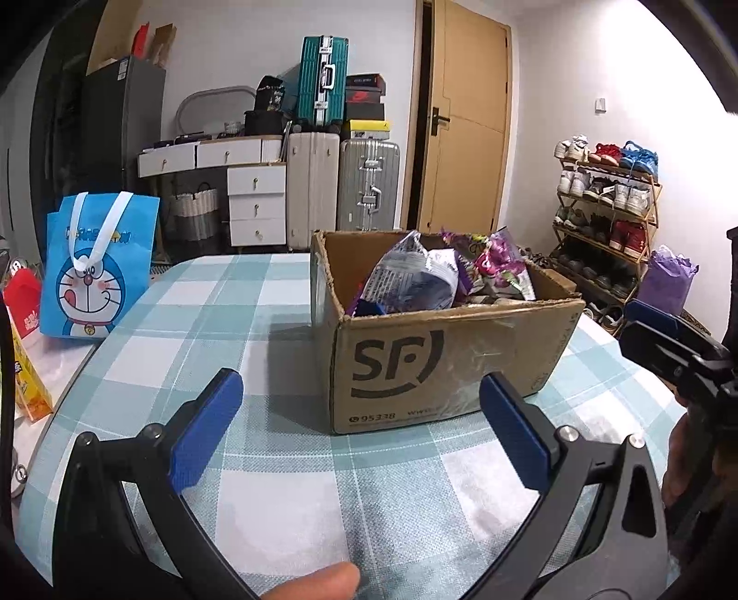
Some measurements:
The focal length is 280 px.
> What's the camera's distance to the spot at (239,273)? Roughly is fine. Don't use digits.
fifty-eight centimetres
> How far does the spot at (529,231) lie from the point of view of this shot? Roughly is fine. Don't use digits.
two hundred fifty-five centimetres
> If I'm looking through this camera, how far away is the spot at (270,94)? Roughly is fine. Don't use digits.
one hundred seventy-two centimetres
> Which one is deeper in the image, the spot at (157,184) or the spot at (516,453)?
the spot at (157,184)
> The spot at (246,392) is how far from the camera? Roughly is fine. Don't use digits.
twenty-nine centimetres
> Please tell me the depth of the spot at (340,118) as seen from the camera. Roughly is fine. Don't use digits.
one hundred eighty-nine centimetres
